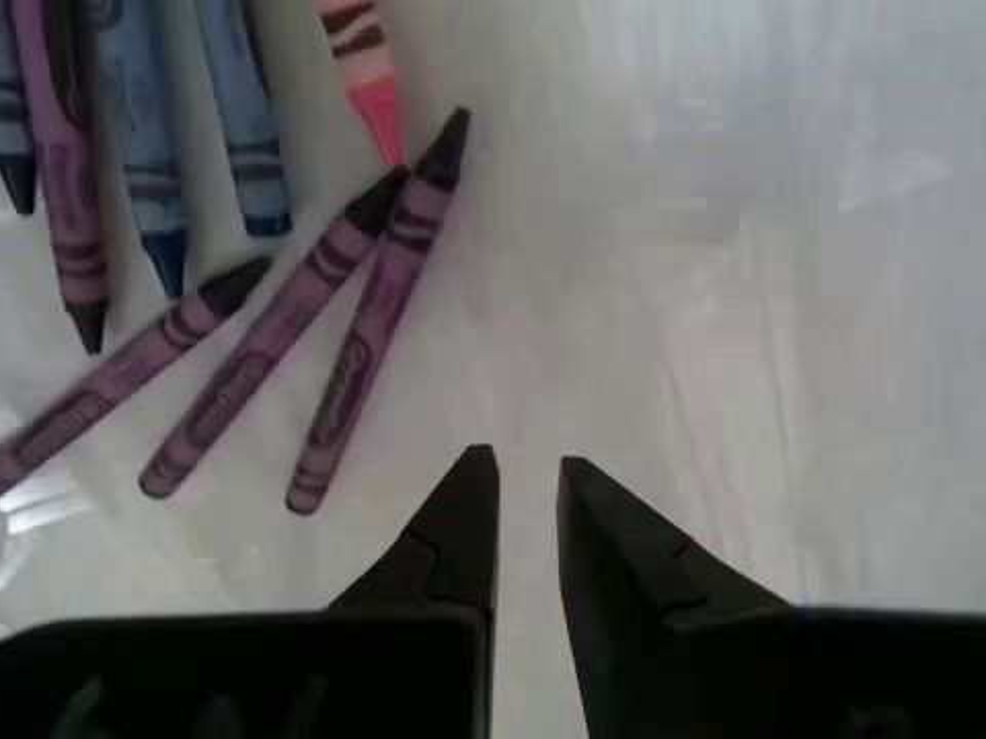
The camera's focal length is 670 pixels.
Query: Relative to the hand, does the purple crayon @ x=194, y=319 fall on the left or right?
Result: left
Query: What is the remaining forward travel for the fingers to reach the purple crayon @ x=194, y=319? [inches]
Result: 1.2 in
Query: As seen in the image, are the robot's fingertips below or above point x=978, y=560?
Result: above
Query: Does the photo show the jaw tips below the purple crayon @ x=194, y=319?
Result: yes
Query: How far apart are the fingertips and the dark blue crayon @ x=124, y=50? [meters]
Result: 0.096 m
